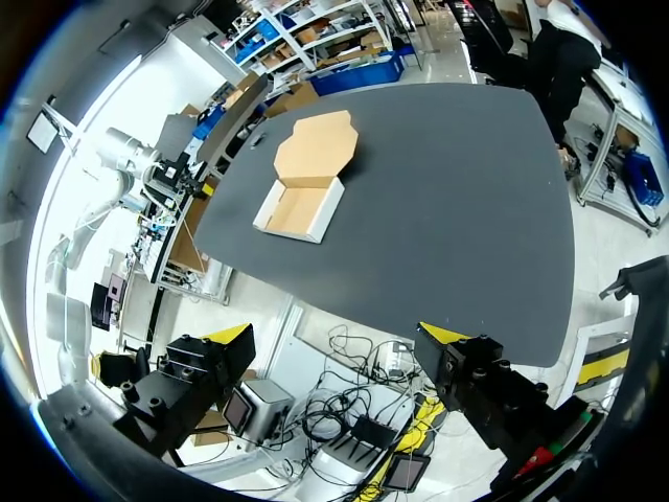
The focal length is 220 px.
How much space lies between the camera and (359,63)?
1.86 m

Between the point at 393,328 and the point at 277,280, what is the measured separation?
0.27 metres

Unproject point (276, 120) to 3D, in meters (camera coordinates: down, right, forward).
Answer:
(-0.598, -0.275, 0.854)

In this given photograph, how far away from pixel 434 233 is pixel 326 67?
2.87m

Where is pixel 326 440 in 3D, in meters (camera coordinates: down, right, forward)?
(0.964, -0.051, 0.814)

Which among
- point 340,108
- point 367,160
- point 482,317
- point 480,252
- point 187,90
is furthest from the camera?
point 187,90

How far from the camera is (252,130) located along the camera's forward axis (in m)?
2.61

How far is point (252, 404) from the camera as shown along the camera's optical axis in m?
0.86

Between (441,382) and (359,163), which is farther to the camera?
(359,163)

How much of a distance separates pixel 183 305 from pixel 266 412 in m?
2.03

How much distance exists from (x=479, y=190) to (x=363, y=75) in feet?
7.93

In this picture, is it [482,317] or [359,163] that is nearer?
[482,317]

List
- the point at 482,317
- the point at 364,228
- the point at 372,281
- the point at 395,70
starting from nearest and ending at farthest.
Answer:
the point at 482,317 → the point at 372,281 → the point at 364,228 → the point at 395,70

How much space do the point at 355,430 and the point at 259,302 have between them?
1099 millimetres

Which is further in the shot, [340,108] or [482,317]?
[340,108]

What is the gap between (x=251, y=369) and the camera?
50.80 inches

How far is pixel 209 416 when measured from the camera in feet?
2.98

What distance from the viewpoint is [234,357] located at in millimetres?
84

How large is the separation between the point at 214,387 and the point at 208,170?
174.8 centimetres

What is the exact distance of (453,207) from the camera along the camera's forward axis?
340 millimetres

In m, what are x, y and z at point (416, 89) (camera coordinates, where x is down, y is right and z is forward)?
(-0.492, 0.242, 0.503)

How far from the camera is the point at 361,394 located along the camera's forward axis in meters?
0.88

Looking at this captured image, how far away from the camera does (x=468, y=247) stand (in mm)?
305
